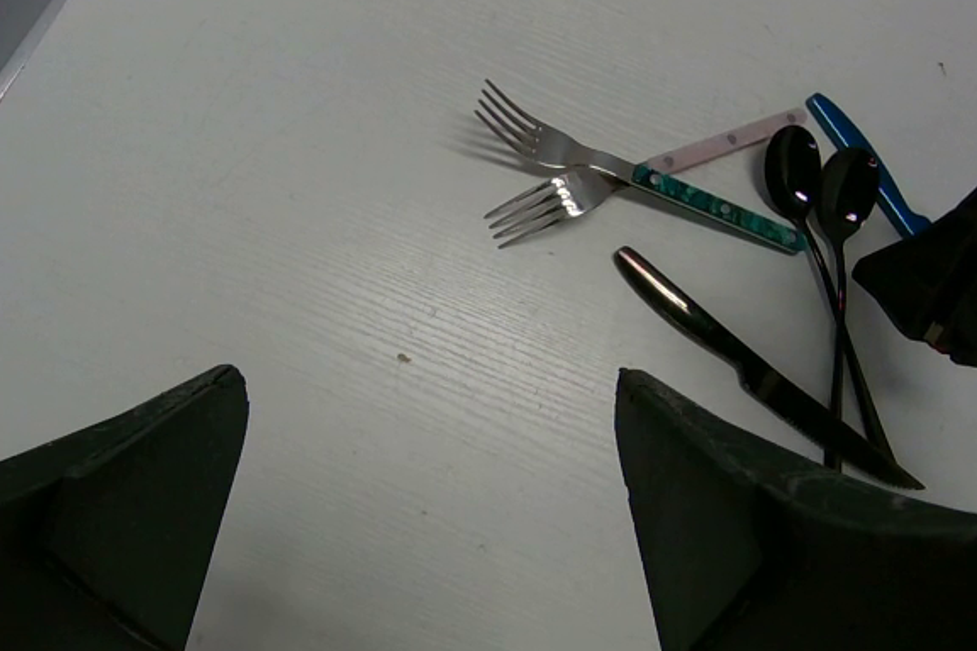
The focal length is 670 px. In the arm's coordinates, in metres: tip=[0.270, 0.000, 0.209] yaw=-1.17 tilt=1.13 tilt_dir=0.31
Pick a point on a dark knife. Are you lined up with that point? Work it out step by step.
Dark knife: pixel (665, 299)
Going straight down, the gripper lands at: (376, 430)
Error right in the picture ~ 0.158 m
Error up in the picture ~ 0.073 m
Picture right, in the arm's axes = (cos(yaw), sin(yaw)) = (cos(-1.17), sin(-1.17)) = (0.390, -0.921)
Picture up, in the arm's axes = (-sin(yaw), cos(yaw)) = (0.921, 0.390)
Move = error right * picture right + error up * picture up = 0.158 * (0.390, -0.921) + 0.073 * (0.921, 0.390) = (0.129, -0.117) m
New position = tip + move = (0.270, 0.000) + (0.129, -0.117) = (0.399, -0.117) m
Distance to move = sqrt(0.129**2 + (-0.117)**2) = 0.174 m
Lined up (within 0.02 m)? 0.174 >= 0.02, so no
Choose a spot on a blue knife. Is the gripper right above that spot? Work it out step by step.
Blue knife: pixel (840, 129)
Going straight down, the gripper lands at: (376, 430)
Error right in the picture ~ 0.281 m
Error up in the picture ~ 0.185 m
Picture right, in the arm's axes = (cos(yaw), sin(yaw)) = (cos(-1.17), sin(-1.17)) = (0.390, -0.921)
Picture up, in the arm's axes = (-sin(yaw), cos(yaw)) = (0.921, 0.390)
Move = error right * picture right + error up * picture up = 0.281 * (0.390, -0.921) + 0.185 * (0.921, 0.390) = (0.280, -0.187) m
New position = tip + move = (0.270, 0.000) + (0.280, -0.187) = (0.550, -0.187) m
Distance to move = sqrt(0.280**2 + (-0.187)**2) = 0.337 m
Lined up (within 0.02 m)? 0.337 >= 0.02, so no
